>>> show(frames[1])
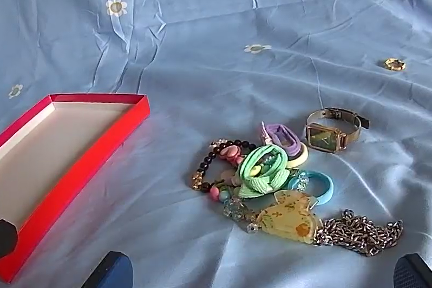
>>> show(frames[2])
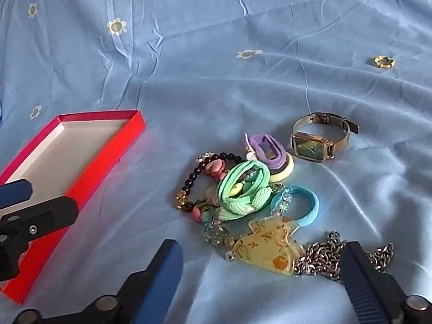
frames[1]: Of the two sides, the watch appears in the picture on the right.
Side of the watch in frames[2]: right.
